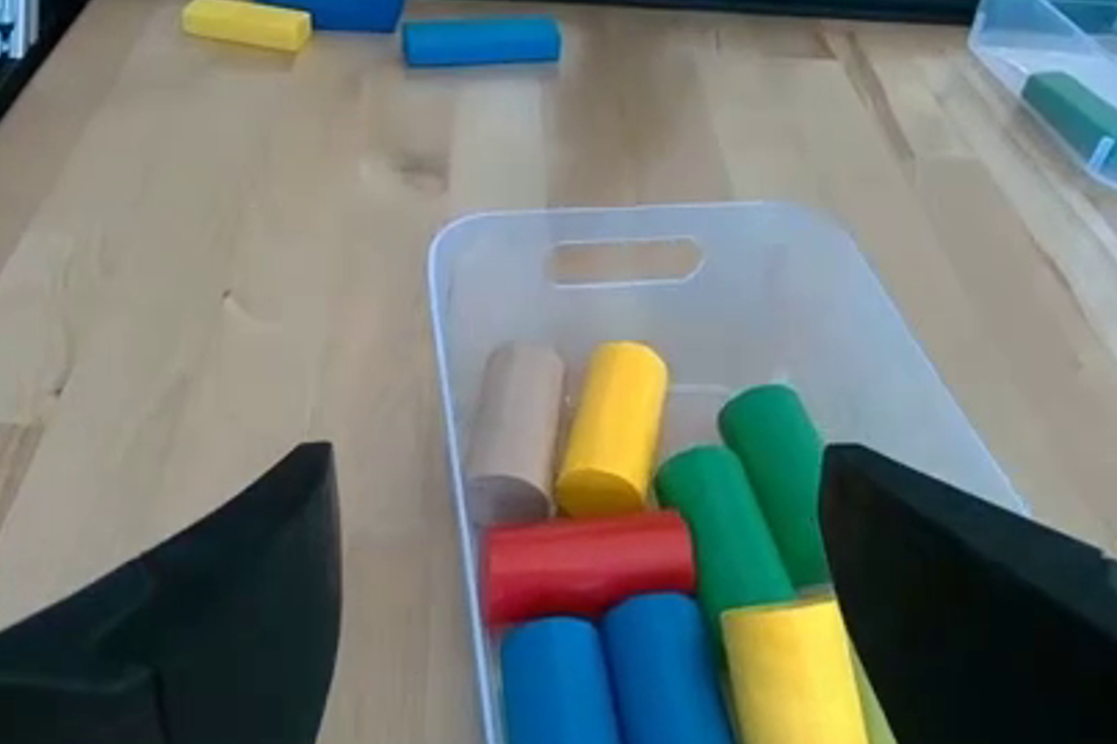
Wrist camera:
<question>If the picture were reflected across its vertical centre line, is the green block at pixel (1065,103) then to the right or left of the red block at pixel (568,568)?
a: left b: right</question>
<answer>a</answer>
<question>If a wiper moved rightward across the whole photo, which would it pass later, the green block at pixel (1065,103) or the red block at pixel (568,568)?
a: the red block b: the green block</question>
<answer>b</answer>
